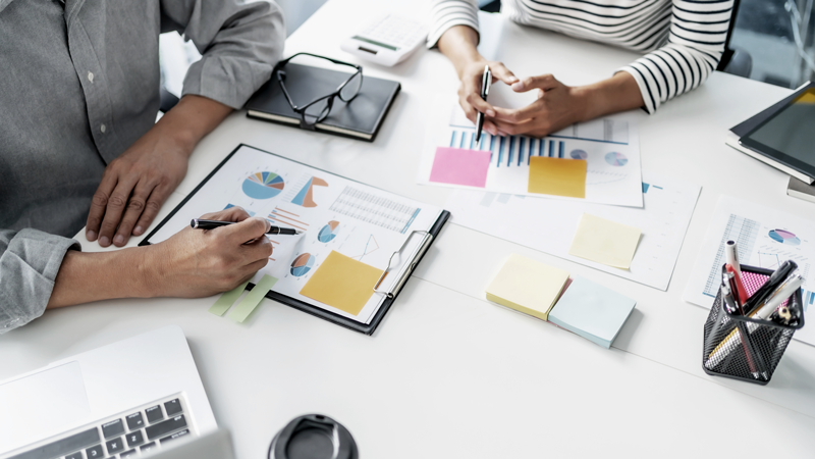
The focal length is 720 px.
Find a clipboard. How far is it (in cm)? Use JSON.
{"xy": [377, 288], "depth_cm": 79.5}
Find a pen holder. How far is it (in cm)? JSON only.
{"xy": [756, 334], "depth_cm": 68.0}
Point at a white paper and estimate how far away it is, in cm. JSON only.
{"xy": [313, 215], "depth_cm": 86.8}
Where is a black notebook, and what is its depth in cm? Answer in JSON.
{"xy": [318, 86], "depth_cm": 103.1}
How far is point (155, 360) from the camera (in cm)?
73.2
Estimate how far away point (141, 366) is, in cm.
72.8
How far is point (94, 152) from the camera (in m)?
1.000
